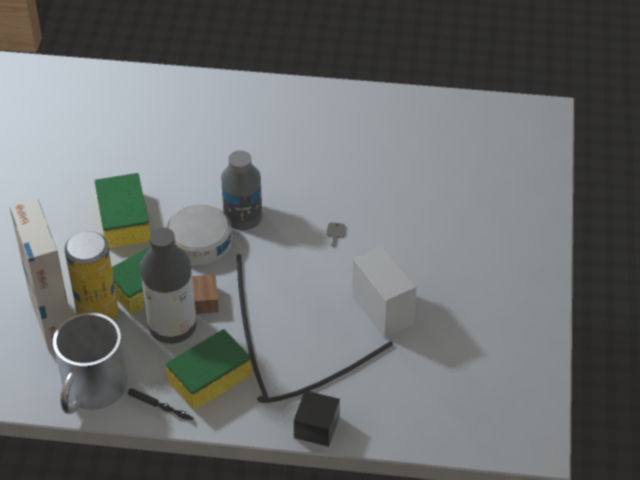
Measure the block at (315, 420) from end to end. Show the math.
Actual span ≈ 5.7 cm
Edges: (310, 441), (322, 394)
Span in pixels = √((322 − 310)² + (441 − 394)²) = 49 px
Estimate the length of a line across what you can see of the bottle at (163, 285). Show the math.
Actual span ≈ 6.0 cm
Edges: (143, 288), (192, 282)
Span in pixels = √((192 − 143)² + (288 − 282)²) = 49 px
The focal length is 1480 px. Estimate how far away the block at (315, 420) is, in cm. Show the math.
Depth = focal length × actual span ÷ span in pixels = 1480 × 5.7 ÷ 49 = 172.2 cm
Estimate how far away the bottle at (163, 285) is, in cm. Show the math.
Depth = focal length × actual span ÷ span in pixels = 1480 × 6.0 ÷ 49 = 181.2 cm
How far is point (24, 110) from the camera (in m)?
2.152
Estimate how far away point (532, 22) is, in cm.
329.6
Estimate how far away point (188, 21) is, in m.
3.298
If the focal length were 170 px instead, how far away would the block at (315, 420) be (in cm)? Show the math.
Depth = focal length × actual span ÷ span in pixels = 170 × 5.7 ÷ 49 = 19.8 cm
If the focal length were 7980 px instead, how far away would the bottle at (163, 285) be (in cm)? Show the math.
Depth = focal length × actual span ÷ span in pixels = 7980 × 6.0 ÷ 49 = 977.1 cm
